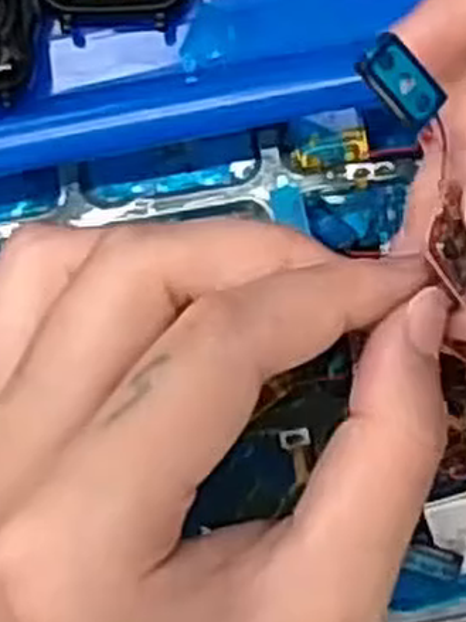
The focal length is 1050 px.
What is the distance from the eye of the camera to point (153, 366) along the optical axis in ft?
0.541

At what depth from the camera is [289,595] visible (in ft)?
0.582

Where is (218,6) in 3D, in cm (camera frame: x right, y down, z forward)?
(-0.4, -7.5, 25.3)

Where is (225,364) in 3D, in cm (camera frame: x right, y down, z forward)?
(-0.1, 0.8, 16.6)

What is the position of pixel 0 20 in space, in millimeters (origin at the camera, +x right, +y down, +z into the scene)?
(-53, -66, 240)

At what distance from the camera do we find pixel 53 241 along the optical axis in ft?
0.637

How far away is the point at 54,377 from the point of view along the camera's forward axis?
0.177 metres

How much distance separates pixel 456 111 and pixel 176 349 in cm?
6.7

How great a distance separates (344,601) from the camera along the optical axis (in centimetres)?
17.9

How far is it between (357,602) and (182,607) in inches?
1.18

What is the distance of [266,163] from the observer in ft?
0.827

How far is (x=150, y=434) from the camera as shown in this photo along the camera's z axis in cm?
16.2

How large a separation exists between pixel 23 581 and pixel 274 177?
0.402 ft

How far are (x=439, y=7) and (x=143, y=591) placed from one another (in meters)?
0.103

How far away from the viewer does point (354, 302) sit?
0.578 feet

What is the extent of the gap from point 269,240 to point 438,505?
10.2 cm

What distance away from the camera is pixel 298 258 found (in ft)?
0.618
